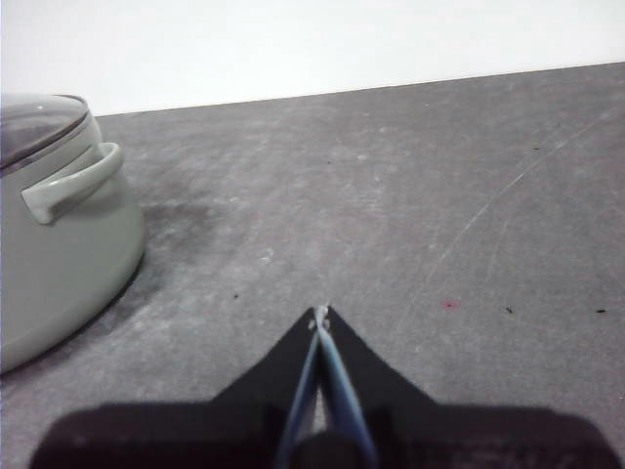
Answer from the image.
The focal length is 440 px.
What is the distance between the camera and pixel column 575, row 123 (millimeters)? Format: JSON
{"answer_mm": 500}

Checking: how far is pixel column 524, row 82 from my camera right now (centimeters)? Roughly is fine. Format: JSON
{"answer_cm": 64}

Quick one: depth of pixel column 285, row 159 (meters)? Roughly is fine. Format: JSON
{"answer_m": 0.55}

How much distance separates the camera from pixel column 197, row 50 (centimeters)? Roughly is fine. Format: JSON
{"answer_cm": 77}

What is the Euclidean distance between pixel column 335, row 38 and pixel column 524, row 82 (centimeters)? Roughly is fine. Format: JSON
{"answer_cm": 30}

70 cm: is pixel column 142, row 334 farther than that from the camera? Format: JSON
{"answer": false}

